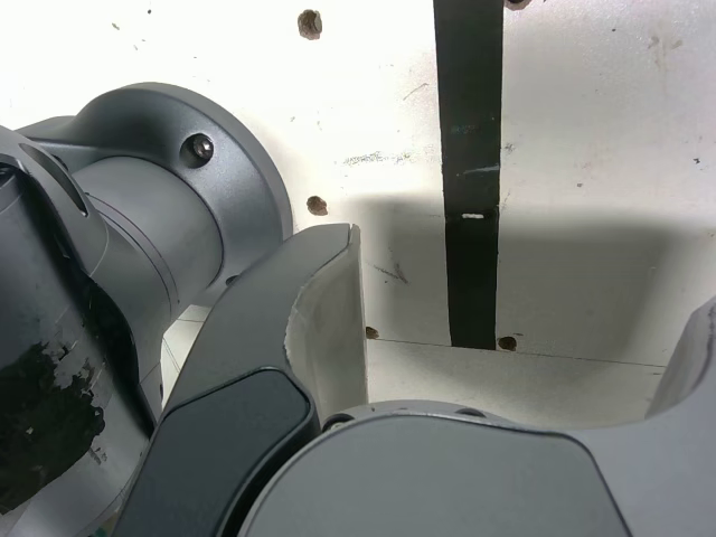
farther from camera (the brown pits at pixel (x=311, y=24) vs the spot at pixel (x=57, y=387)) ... brown pits at pixel (x=311, y=24)
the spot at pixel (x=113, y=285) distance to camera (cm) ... 12.7
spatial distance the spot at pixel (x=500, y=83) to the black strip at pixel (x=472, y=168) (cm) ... 2.9
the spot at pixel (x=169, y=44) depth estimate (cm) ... 15.9
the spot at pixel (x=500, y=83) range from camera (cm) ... 13.7
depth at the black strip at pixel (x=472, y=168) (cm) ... 15.5
